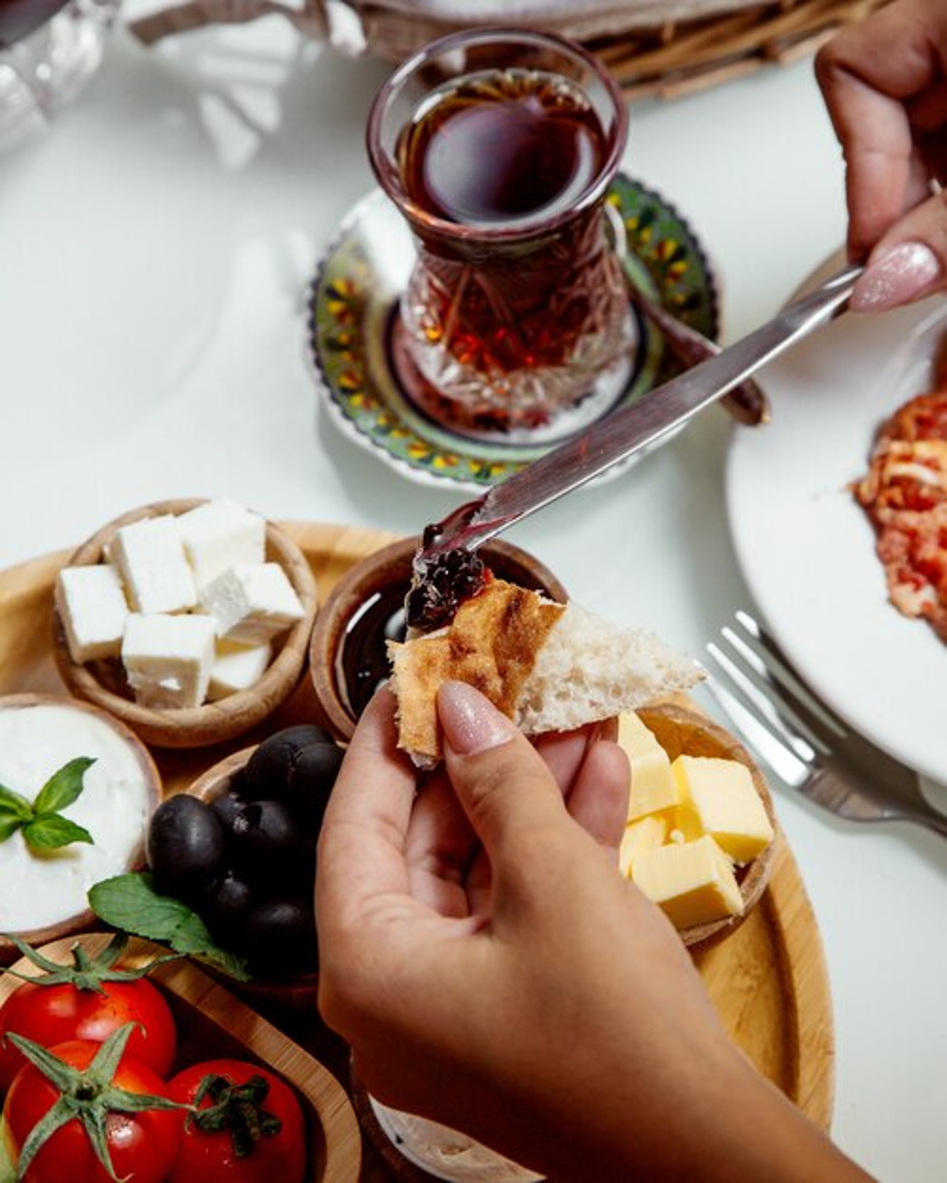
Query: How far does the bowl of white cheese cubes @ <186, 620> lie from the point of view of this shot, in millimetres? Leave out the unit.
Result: 566
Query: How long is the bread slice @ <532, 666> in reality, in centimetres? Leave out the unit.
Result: 6.9
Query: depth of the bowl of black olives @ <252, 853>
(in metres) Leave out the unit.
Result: 0.532
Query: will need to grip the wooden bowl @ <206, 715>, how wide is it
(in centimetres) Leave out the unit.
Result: 6.6
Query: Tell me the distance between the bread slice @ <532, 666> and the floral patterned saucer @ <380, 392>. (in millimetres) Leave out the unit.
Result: 160
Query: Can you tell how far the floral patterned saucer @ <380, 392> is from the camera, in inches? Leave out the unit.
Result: 25.1
